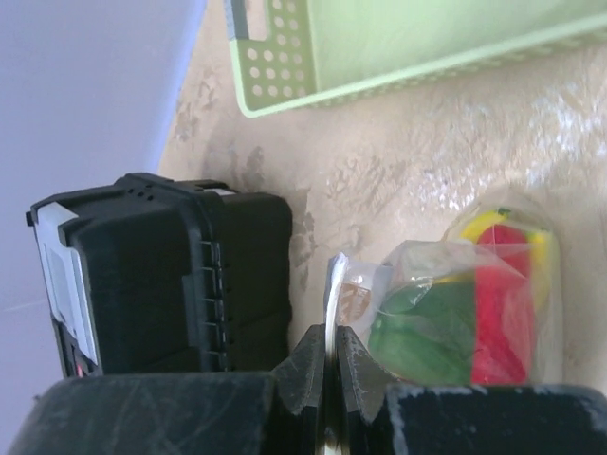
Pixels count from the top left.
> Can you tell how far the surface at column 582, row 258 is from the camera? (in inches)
9.8 inches
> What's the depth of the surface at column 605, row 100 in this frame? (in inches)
8.8 inches
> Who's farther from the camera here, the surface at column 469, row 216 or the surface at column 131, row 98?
the surface at column 131, row 98
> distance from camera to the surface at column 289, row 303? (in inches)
19.3 inches
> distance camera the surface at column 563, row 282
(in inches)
10.2 inches
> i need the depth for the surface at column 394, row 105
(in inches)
13.2 inches
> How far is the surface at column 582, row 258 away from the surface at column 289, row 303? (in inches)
12.5 inches
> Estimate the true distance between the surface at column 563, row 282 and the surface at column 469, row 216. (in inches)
3.1 inches
